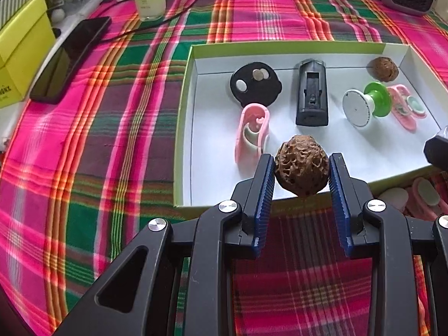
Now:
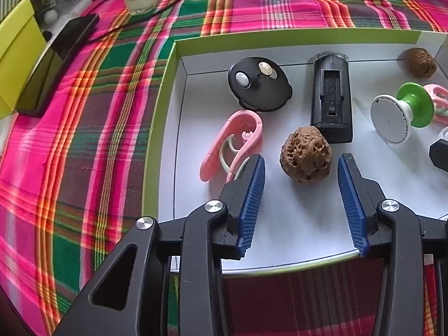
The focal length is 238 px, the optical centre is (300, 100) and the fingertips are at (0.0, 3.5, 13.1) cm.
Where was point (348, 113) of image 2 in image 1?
[325, 102]
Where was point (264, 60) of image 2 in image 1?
[261, 65]
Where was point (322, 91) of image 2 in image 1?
[306, 87]
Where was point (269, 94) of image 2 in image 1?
[265, 89]
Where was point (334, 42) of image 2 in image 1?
[316, 52]
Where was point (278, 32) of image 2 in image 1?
[271, 43]
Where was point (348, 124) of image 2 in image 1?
[325, 110]
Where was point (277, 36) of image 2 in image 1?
[270, 46]
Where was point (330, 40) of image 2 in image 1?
[313, 50]
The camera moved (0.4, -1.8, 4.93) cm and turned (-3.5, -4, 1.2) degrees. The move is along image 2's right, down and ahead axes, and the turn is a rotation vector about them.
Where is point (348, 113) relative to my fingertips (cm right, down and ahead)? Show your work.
Same point in image 1: (325, 102)
Lens distortion: small
With the camera's turn undone = (325, 102) rotated by (3.5, 4, -1.2) degrees = (342, 87)
Disparity in y = 87 - 113 = -26 px
Pixels from centre = 87 - 100 = -13 px
Depth = (focal length · move down - pixels from centre · move ahead) / disparity = (238 · (-1.8) - (-13) · 4.93) / (-26) = (-428.4 - (-64.09)) / (-26) = -364.31 / (-26) = 14.0 cm
Right of the camera = (x - centre x) · depth / focal length = (348 - 300) · 14.0 / 238 = 2.8 cm
Down from the camera = (y - centre y) · depth / focal length = (113 - 100) · 14.0 / 238 = 0.8 cm
Offset = (right, down, depth) - fingertips = (2.8, 0.8, 14.0) - (0.0, 3.5, 13.1) = (2.8, -2.7, 0.9) cm
Would the fingertips close on that exact spot? no
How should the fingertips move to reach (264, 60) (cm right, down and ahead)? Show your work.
Same point in image 1: (261, 65)
Lens distortion: too large to triangulate
Estimated depth ≈ 16.1 cm
Right of the camera = (x - centre x) · depth / focal length = (264 - 300) · 16.1 / 238 = -2.4 cm
Down from the camera = (y - centre y) · depth / focal length = (60 - 100) · 16.1 / 238 = -2.7 cm
Offset = (right, down, depth) - fingertips = (-2.4, -2.7, 16.1) - (0.0, 3.5, 13.1) = (-2.4, -6.2, 3.0) cm
Would the fingertips close on that exact spot? no
